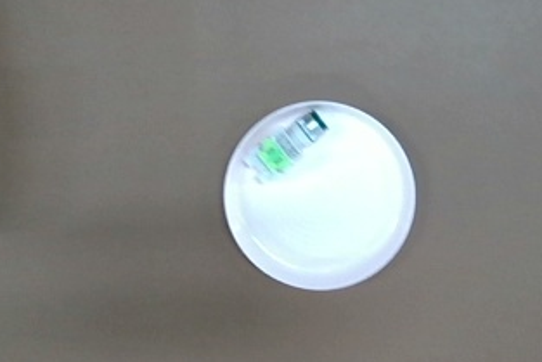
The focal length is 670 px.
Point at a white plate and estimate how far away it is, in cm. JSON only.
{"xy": [322, 226], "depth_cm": 66.8}
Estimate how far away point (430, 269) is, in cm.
67.6
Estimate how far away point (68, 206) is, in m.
0.675
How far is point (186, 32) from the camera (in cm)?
64.8
